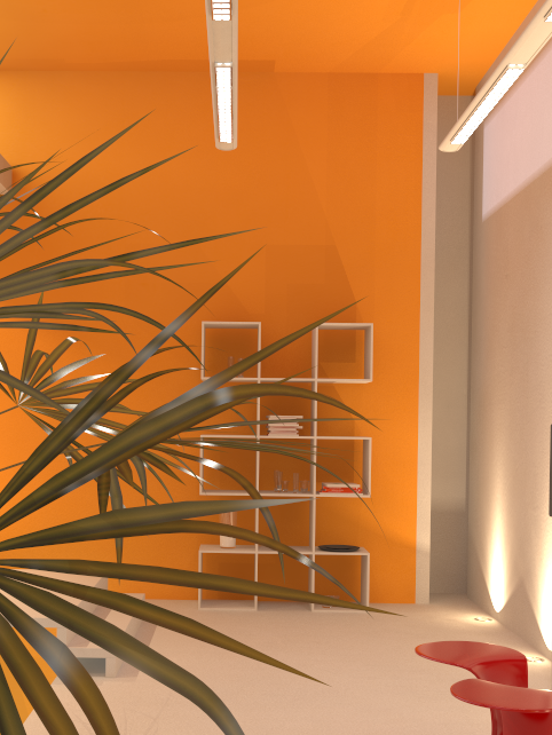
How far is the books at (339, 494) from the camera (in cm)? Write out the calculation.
Opposite edges: (317, 494), (355, 494)
True size ≈ 26.4 cm
Size in the image = 355 - 317 = 38 px
Focal length ≈ 1020 px
Distance from the camera = focal length · true size / size in the image = 1020 · 26.4 / 38 = 708.6 cm
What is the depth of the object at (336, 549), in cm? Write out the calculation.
Opposite edges: (317, 548), (359, 548)
True size ≈ 29.6 cm
Size in the image = 359 - 317 = 42 px
Distance from the camera = focal length · true size / size in the image = 1020 · 29.6 / 42 = 718.9 cm
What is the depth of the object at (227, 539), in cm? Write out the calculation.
Opposite edges: (227, 512), (227, 548)
True size ≈ 25.3 cm
Size in the image = 548 - 512 = 36 px
Distance from the camera = focal length · true size / size in the image = 1020 · 25.3 / 36 = 716.8 cm
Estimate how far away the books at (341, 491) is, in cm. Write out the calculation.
Opposite edges: (320, 491), (362, 491)
True size ≈ 28.9 cm
Size in the image = 362 - 320 = 42 px
Distance from the camera = focal length · true size / size in the image = 1020 · 28.9 / 42 = 701.9 cm
